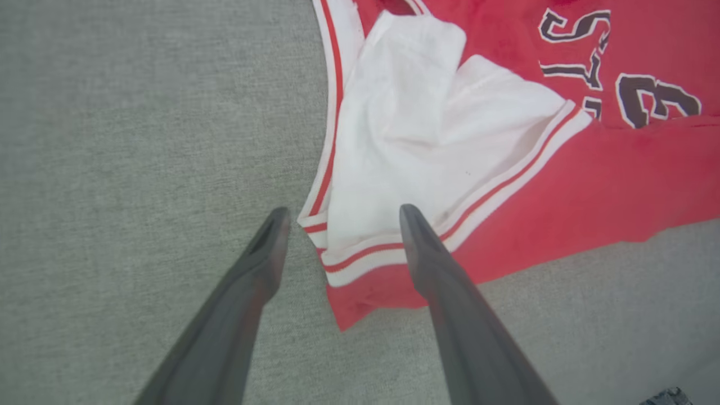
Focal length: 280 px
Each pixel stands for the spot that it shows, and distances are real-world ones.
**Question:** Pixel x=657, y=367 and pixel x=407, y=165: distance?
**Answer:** 9.8 inches

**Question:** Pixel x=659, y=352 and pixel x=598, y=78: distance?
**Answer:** 8.1 inches

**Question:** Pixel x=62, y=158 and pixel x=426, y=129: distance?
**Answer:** 7.0 inches

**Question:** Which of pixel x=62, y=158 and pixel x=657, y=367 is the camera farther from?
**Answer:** Pixel x=657, y=367

